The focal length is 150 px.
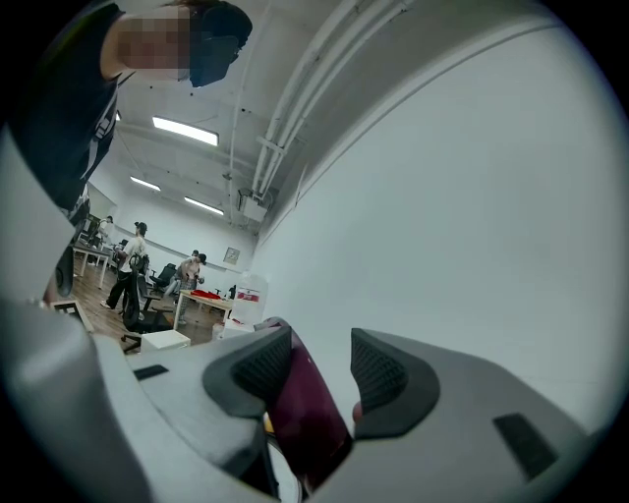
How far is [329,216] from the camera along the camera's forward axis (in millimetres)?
718

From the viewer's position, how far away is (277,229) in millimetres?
2030

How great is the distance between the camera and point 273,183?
3118 millimetres

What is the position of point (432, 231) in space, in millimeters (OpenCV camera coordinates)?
(245, -49, 266)

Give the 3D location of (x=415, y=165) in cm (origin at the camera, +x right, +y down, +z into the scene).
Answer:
(28.4, -25.8, 34.6)

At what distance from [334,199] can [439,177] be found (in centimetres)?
51.6

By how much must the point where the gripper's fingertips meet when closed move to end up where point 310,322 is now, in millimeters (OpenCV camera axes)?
(-21, 217, 446)

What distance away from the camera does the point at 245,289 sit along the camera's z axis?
4.101 feet

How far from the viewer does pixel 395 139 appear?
44.5 centimetres

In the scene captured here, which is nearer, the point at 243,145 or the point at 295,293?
the point at 295,293

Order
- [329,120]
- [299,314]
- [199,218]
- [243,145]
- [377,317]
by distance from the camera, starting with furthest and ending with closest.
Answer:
[199,218] → [243,145] → [329,120] → [299,314] → [377,317]

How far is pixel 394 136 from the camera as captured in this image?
0.46 metres

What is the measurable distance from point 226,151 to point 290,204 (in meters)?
2.25

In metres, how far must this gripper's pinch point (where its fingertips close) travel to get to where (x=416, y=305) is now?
0.25

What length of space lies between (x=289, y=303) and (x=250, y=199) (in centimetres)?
285.0

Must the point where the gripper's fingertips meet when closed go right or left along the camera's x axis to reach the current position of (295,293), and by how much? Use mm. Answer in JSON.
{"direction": "left", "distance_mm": 110}

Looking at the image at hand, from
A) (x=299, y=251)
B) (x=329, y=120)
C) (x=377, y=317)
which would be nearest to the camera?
(x=377, y=317)

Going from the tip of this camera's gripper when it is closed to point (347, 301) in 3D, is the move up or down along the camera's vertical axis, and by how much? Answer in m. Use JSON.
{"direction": "down", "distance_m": 0.086}

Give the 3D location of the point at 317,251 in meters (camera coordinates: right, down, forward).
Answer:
(0.004, -0.010, 0.700)

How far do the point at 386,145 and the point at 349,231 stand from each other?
38.8 cm

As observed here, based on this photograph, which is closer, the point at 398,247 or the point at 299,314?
the point at 398,247

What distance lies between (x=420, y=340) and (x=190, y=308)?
198.92 inches

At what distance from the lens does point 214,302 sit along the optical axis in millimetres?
2197

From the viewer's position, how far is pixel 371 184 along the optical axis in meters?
0.50

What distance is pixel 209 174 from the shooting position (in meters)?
3.03

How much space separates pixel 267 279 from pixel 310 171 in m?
1.31
